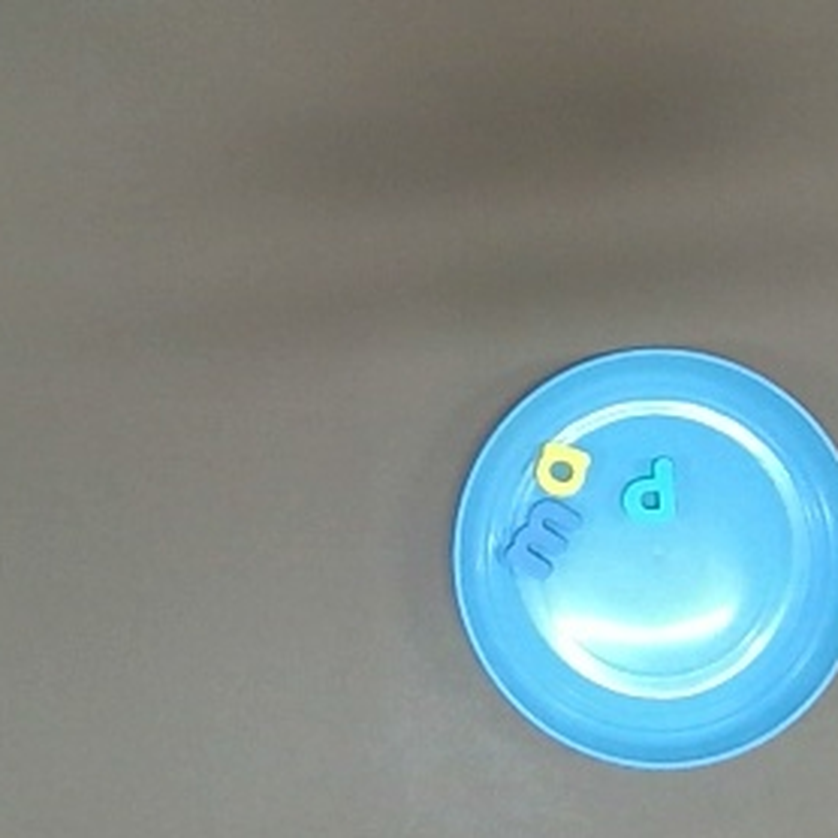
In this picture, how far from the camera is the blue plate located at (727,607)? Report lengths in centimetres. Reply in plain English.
Roughly 57.2cm.
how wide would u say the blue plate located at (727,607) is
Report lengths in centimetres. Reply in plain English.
Around 20.0cm, I'd say.
